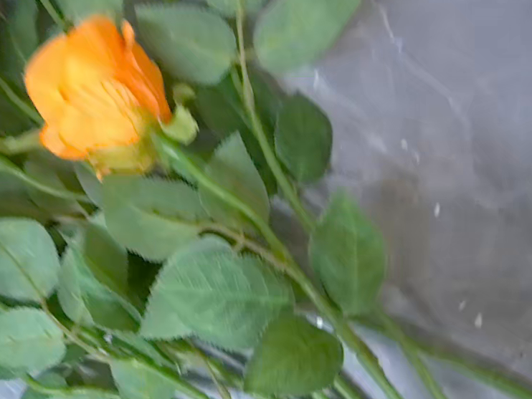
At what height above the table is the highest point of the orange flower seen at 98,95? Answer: 7.3 cm.
